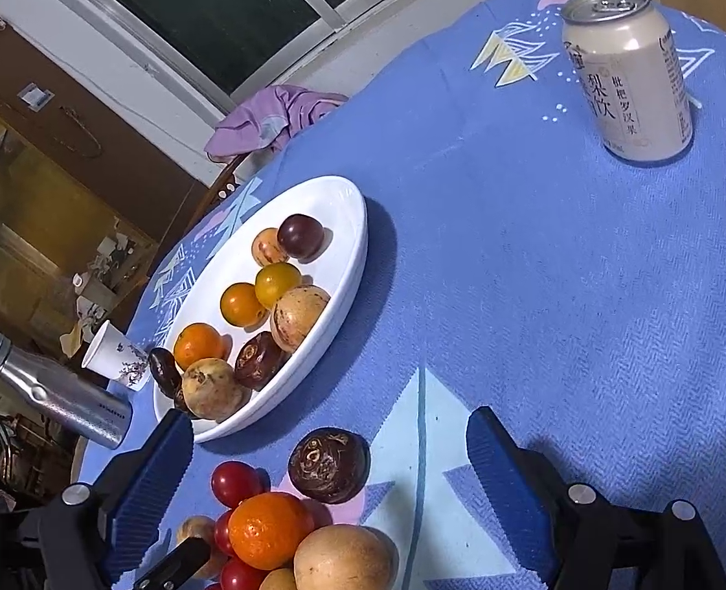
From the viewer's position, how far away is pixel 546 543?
0.210 ft

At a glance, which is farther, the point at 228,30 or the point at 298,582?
the point at 228,30

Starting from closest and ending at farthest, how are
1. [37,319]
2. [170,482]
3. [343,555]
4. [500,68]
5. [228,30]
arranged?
1. [170,482]
2. [343,555]
3. [500,68]
4. [228,30]
5. [37,319]

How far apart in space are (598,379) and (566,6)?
188 mm

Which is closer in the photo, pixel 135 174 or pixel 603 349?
pixel 603 349

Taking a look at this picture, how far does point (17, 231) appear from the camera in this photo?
1.20m

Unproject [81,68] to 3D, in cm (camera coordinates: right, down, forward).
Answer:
(-103.6, -87.5, 104.0)

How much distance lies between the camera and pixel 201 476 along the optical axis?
0.891ft

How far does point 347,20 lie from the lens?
3.747ft

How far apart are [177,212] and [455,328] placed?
135.5cm

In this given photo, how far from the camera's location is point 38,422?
2955 mm

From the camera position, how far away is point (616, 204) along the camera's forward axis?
0.18 metres

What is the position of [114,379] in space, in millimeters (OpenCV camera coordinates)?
(-318, 108, 432)

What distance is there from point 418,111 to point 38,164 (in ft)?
4.21

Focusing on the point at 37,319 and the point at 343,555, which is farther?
the point at 37,319

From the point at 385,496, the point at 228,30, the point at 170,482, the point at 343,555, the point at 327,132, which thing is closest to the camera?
the point at 170,482

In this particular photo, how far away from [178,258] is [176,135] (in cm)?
95.9

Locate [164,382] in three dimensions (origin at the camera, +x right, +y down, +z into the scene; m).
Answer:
(-0.168, 0.074, 0.305)

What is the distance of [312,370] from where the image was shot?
26.1 cm

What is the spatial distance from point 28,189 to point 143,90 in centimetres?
59.1

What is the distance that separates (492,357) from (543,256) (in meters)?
0.06

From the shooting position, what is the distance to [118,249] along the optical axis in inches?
59.70

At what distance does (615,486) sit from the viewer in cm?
11.5
